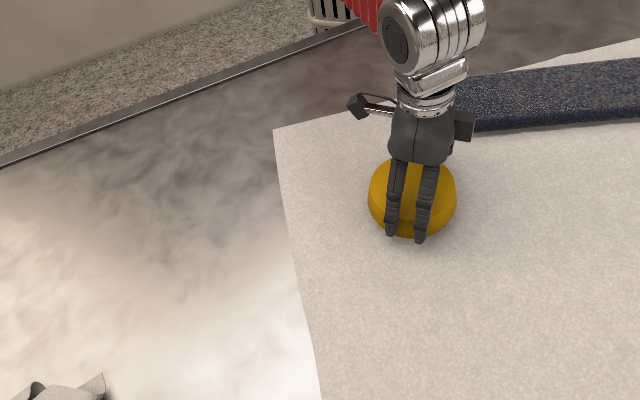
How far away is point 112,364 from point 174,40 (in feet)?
7.419

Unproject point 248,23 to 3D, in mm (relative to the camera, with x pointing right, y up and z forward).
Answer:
(-401, 989, 2408)

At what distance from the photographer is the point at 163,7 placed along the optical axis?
7.824 feet

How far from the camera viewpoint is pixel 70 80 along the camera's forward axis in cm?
234.9

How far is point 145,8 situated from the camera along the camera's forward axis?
2.353 m

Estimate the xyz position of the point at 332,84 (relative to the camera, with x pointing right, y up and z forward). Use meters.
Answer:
(0.023, 0.210, 0.780)

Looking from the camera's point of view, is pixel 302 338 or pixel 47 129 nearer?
pixel 302 338

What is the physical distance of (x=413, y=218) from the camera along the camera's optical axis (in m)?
0.533

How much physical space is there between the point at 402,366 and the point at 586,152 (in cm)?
40.1

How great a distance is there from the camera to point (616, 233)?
530mm

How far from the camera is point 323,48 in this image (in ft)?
2.783

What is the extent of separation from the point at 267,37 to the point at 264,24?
0.132 meters

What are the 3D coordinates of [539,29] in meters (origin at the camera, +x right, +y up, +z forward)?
(0.399, 0.310, 0.780)

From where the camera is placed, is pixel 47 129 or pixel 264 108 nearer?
pixel 264 108

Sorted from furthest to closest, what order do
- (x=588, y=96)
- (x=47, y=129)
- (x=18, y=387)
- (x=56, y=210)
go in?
1. (x=47, y=129)
2. (x=56, y=210)
3. (x=588, y=96)
4. (x=18, y=387)

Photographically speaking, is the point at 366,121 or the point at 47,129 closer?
the point at 366,121

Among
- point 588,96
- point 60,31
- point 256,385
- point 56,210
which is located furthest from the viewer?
point 60,31

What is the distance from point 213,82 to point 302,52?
18.4 centimetres

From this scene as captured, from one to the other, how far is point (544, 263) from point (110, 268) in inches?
22.91

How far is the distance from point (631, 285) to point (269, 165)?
502 millimetres

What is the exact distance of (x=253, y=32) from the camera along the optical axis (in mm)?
2347

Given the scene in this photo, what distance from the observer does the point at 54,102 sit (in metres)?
2.250

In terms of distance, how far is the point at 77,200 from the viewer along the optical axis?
708 mm
